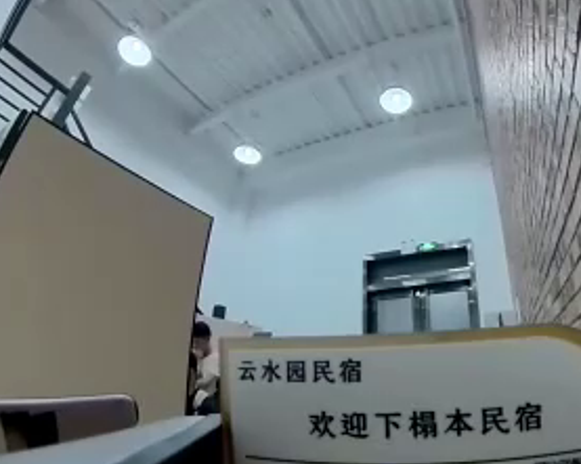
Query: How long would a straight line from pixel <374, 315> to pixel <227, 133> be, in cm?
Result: Close to 482.5 centimetres.
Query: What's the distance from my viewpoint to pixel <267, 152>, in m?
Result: Around 7.545 metres.
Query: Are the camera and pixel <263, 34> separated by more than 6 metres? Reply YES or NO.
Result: NO.
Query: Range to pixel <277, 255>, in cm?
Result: Maybe 659.0 centimetres.
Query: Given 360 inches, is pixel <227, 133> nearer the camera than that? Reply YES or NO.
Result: YES.
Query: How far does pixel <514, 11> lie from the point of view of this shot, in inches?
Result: Looks like 27.5 inches.
